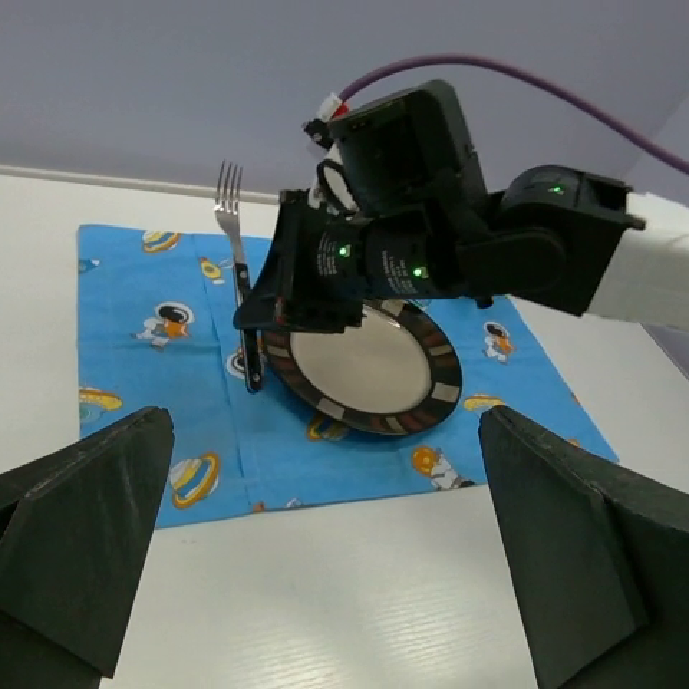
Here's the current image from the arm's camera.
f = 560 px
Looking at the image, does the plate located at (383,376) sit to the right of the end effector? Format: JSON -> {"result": true}
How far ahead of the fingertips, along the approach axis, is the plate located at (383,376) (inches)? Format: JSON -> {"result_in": 10.7}
